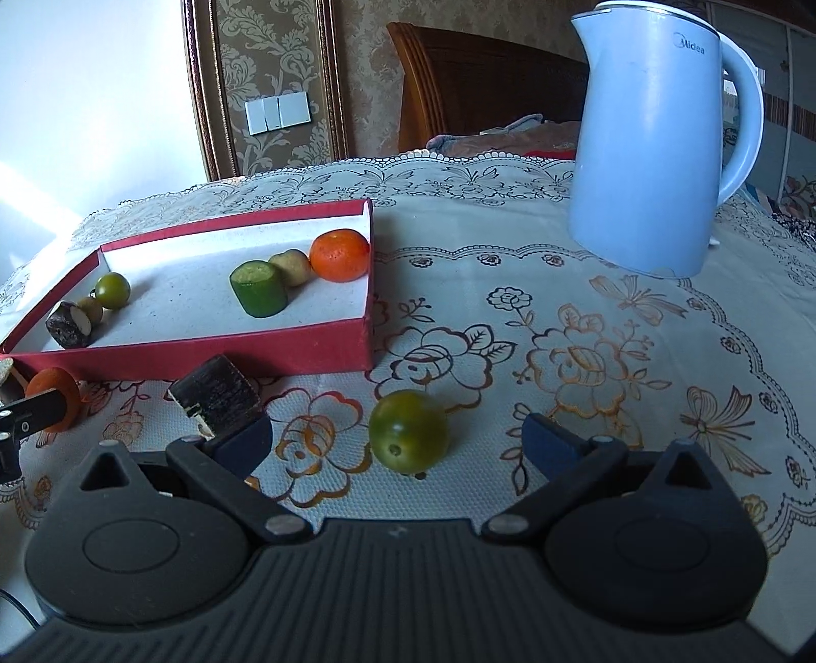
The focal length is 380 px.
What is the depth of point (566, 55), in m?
1.613
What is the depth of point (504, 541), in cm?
5.3
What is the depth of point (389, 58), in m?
1.006
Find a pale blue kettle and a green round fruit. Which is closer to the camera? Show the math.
Pale blue kettle: pixel (658, 138), depth ≈ 21.5 cm
Green round fruit: pixel (408, 431), depth ≈ 13.6 cm
Compare the depths: 13.6 < 21.5
Closer to the camera: green round fruit
